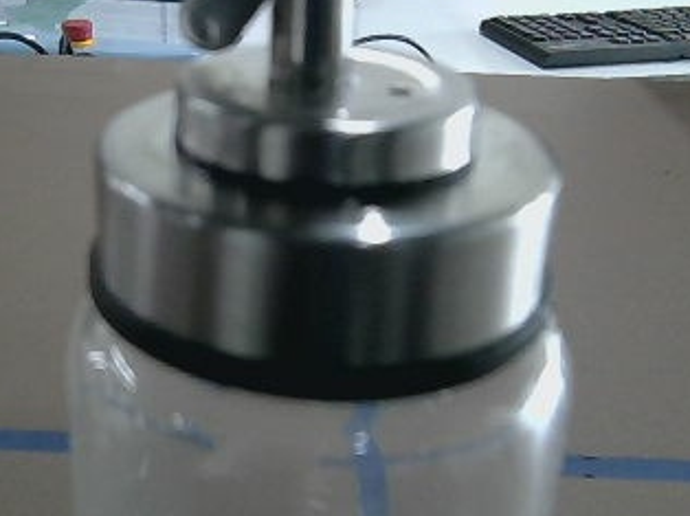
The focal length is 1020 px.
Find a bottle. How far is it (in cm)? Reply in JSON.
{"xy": [321, 367], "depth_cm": 9.6}
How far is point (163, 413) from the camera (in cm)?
10.2
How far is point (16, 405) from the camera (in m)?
0.339
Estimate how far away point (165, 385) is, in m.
0.101
